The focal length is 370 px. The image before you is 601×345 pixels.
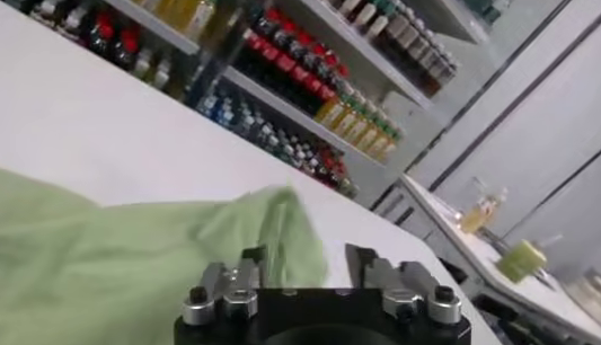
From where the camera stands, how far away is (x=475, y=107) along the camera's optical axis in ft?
8.473

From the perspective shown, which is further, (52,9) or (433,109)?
(433,109)

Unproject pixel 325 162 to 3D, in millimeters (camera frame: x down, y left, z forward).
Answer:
(-42, -106, 1623)

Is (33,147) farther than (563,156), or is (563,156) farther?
(563,156)

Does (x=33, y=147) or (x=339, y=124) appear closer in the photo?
(x=33, y=147)

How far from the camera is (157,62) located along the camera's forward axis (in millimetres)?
1293

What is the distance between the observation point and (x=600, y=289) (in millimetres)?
1835

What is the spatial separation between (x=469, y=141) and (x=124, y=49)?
241.7 cm

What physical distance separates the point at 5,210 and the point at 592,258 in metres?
4.534

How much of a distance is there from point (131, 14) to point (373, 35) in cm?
84.7

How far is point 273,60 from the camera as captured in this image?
131.3cm

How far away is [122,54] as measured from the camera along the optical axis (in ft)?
3.698

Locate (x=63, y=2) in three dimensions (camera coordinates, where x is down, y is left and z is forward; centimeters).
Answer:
(-52.8, 73.9, 111.2)

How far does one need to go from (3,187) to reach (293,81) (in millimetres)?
1206

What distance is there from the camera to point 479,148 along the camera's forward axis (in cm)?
287.0

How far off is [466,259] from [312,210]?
2.975 ft

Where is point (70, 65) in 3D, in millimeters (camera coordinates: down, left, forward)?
(-120, 260, 406)

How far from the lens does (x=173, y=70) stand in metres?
1.283

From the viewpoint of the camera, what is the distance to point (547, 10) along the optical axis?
4.798 ft

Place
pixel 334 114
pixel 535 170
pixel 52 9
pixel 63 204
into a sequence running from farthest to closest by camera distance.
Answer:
pixel 535 170 → pixel 334 114 → pixel 52 9 → pixel 63 204

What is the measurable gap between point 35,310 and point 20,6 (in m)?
1.134

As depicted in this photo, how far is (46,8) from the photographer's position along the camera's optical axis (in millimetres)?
1007

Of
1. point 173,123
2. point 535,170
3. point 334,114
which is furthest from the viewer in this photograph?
point 535,170
